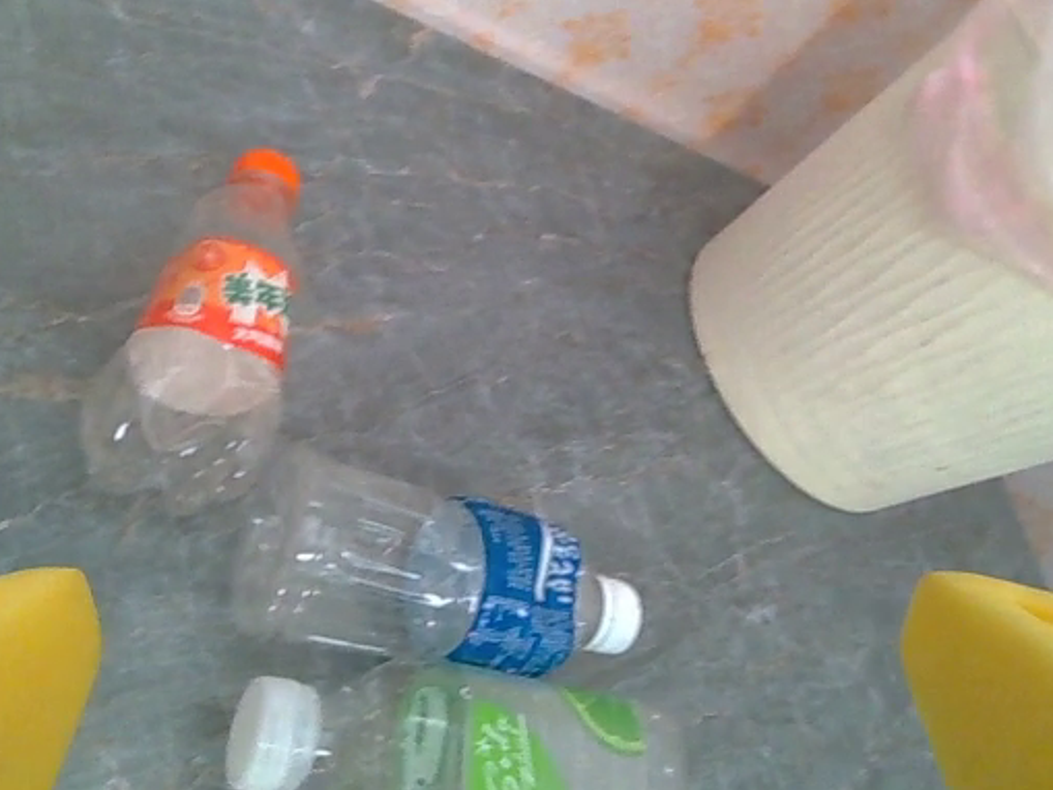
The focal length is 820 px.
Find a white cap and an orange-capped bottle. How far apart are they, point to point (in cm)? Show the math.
White cap: pixel (276, 724), depth ≈ 24.0 cm
Orange-capped bottle: pixel (183, 408), depth ≈ 26.3 cm
Gap in the image plane ≈ 9.8 cm
Depth gap = 26.3 − 24.0 = 2.3 cm
Distance = √(gap in the image plane² + depth gap²) = √(9.8² + 2.3²) = 10.1 cm
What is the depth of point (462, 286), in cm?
43.7
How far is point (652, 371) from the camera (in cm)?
49.1
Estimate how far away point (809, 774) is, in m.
0.40
